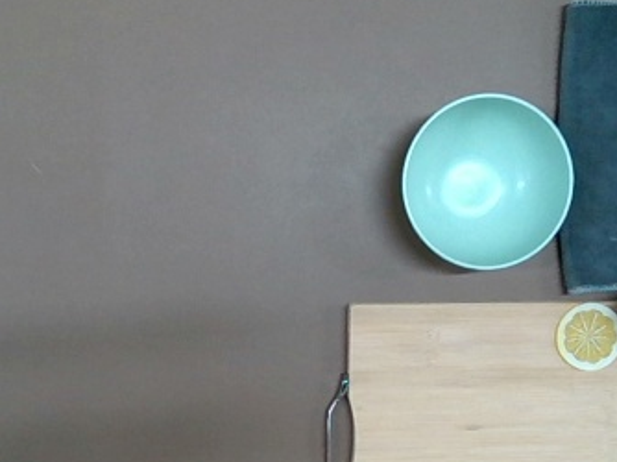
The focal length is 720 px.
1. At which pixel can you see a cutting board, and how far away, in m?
[497, 442], 0.601 metres
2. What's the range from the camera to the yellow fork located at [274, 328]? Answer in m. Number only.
No yellow fork visible
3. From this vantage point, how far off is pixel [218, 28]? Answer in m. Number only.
0.593
